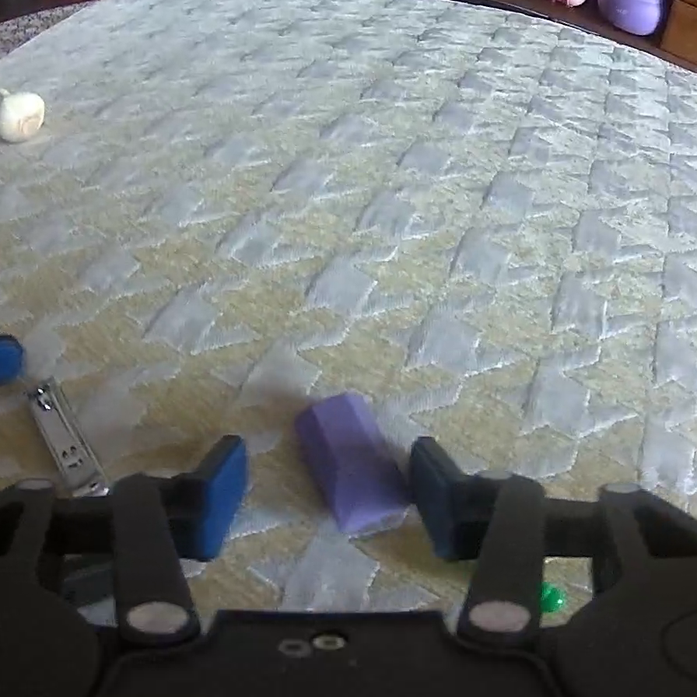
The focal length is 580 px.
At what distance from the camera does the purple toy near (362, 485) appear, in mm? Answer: 146 mm
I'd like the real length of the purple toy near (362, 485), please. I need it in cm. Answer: 3.7 cm
